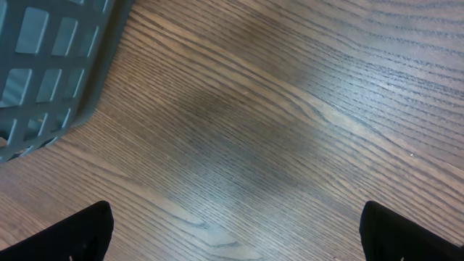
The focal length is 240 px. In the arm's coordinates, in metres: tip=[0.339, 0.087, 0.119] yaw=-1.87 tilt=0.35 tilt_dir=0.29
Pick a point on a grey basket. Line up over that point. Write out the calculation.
Grey basket: at (40, 59)
Going straight down, the gripper lands at: (259, 144)
Offset right in the picture ≈ -0.135 m
Offset up in the picture ≈ 0.069 m
Picture right, in the arm's axes = (cos(yaw), sin(yaw)) = (cos(-1.87), sin(-1.87)) = (-0.295, -0.956)
Picture up, in the arm's axes = (-sin(yaw), cos(yaw)) = (0.956, -0.295)
Move = offset right × picture right + offset up × picture up = -0.135 × (-0.295, -0.956) + 0.069 × (0.956, -0.295) = (0.106, 0.109) m
Goal = tip + move = (0.339, 0.087) + (0.106, 0.109) = (0.445, 0.196) m
Length of the move = √(0.106² + 0.109²) = 0.152 m
Lined up before the move (within 0.02 m)? 0.152 ≥ 0.02, so no
